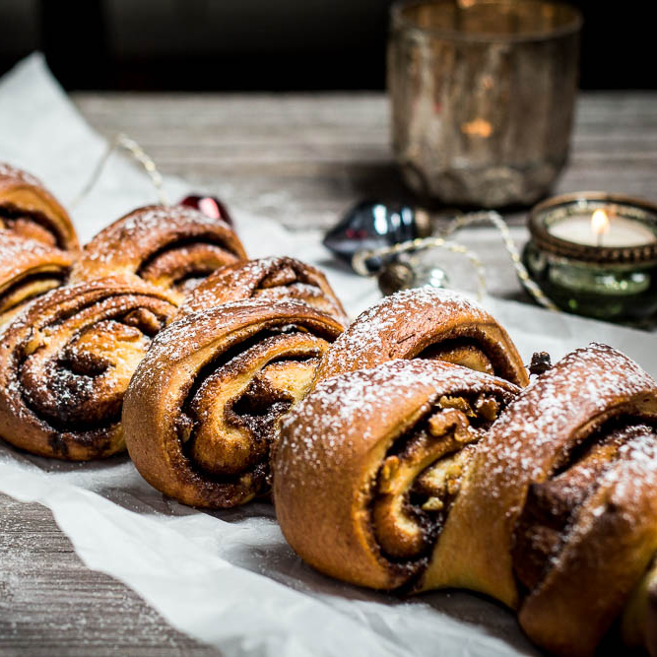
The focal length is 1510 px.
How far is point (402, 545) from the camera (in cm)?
47.3
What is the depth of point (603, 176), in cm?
82.4
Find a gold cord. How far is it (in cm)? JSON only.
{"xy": [465, 251], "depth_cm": 64.1}
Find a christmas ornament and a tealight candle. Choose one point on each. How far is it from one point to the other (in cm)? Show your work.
Christmas ornament: at (375, 230), depth ≈ 69.9 cm
Tealight candle: at (602, 229), depth ≈ 64.0 cm
Difference across the image ≈ 8.8 cm
Depth difference = 69.9 − 64.0 = 5.9 cm
Straight-line distance = √(difference across the image² + depth difference²) = √(8.8² + 5.9²) = 10.6 cm
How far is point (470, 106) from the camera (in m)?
0.725
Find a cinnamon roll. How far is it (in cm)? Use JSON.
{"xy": [381, 466], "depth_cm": 46.9}
